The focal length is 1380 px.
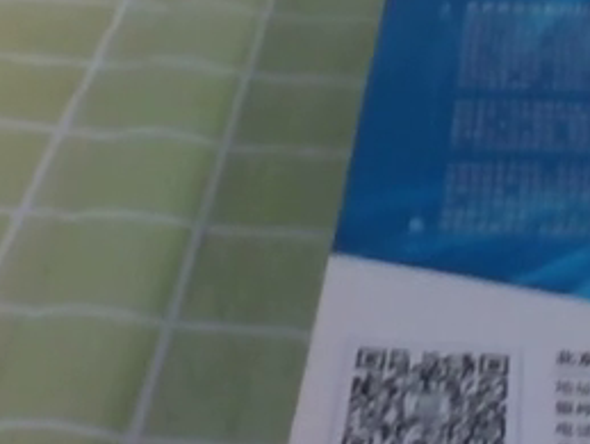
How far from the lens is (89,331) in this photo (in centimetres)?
33.7

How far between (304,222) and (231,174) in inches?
1.22

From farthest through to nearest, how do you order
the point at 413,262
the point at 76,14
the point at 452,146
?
the point at 76,14 > the point at 452,146 > the point at 413,262

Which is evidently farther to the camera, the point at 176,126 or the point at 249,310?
the point at 176,126

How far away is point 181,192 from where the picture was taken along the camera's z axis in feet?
1.257

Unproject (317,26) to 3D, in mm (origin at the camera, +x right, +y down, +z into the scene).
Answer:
(8, -65, 459)

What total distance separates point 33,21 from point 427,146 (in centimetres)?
20.8

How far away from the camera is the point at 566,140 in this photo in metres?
0.297

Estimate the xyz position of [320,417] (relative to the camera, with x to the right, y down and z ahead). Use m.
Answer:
(0.004, 0.034, 0.236)

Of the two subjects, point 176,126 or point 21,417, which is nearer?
point 21,417

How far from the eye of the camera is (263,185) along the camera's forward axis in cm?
38.5

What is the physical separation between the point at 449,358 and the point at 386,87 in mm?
92

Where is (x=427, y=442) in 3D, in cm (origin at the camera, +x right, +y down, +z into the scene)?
(2.2, 3.7, 23.0)

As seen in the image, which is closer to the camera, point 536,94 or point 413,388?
point 413,388

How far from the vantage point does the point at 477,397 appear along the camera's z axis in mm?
237

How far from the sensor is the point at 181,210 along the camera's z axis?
0.376 meters

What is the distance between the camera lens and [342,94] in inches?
16.68

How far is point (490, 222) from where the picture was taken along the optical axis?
27.6 centimetres

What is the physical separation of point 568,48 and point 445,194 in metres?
0.067

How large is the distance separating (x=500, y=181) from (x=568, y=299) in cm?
4.0

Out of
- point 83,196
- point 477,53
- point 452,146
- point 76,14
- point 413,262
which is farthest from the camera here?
point 76,14

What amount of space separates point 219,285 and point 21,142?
3.56 inches

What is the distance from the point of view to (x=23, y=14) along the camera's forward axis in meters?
0.469
